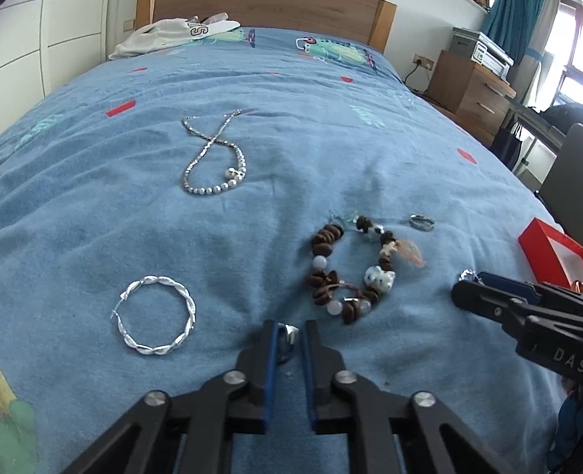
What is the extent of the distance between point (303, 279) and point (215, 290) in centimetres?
4.4

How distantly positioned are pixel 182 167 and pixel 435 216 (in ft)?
0.663

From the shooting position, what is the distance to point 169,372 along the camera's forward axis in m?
0.088

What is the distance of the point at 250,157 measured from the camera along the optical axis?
7.59 inches

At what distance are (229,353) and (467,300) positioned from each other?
0.136 metres

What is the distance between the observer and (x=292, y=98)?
332 mm

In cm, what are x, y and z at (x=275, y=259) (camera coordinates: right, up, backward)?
(-0.8, -1.1, -13.3)

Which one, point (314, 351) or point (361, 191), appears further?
point (361, 191)

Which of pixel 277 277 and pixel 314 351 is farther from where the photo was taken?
pixel 277 277

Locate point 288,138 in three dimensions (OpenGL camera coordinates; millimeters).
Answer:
(-2, 91, -225)

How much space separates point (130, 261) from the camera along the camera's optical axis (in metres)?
0.116

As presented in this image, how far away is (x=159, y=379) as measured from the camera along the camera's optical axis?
0.084 meters

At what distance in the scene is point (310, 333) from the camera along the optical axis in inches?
3.95

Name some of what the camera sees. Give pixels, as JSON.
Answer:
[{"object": "small silver ring", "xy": [287, 339]}]

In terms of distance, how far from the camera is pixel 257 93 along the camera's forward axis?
32.5cm

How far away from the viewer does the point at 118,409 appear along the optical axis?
71 millimetres

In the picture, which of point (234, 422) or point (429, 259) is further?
point (429, 259)

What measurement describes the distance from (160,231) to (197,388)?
86 millimetres
